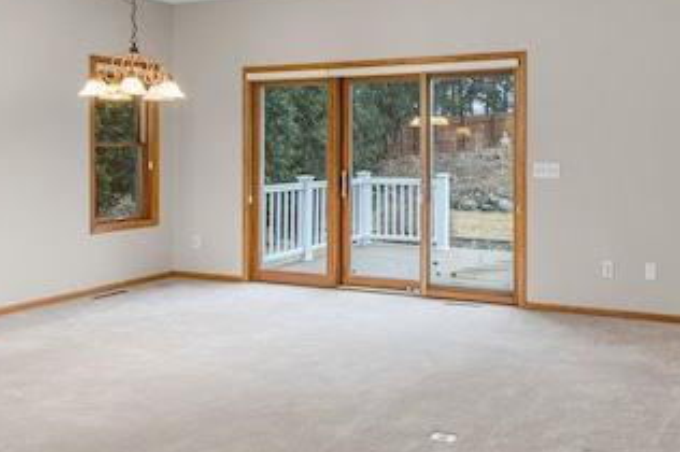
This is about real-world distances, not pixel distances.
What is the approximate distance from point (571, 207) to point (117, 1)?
176 inches

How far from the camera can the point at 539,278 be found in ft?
18.5

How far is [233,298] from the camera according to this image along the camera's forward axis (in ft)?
21.2

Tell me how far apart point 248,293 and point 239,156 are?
4.43 ft

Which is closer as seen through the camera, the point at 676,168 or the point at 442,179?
the point at 676,168

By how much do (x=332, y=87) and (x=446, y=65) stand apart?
1190 mm

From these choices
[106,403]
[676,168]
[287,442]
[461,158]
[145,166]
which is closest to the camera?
[287,442]

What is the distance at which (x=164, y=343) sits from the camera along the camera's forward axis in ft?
16.7

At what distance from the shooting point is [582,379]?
3913 millimetres

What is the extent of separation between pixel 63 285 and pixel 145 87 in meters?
2.64

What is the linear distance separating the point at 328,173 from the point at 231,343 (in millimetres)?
2211

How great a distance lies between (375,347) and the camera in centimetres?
476

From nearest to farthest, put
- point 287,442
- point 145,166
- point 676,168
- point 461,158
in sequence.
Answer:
point 287,442
point 676,168
point 461,158
point 145,166

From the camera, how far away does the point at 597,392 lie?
3.70 m

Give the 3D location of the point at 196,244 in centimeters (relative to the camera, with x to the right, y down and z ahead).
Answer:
(-136, 15, 744)

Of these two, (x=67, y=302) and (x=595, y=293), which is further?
(x=67, y=302)

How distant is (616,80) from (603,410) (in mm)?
2746

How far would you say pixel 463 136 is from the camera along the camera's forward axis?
6.05 metres

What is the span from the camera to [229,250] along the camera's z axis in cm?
724

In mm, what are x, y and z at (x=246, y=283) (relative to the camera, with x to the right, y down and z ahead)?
(-842, 516, 7131)

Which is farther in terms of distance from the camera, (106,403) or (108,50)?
(108,50)

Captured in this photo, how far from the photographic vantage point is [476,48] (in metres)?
5.75

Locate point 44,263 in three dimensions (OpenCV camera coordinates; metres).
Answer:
(-2.38, 0.28, 6.47)
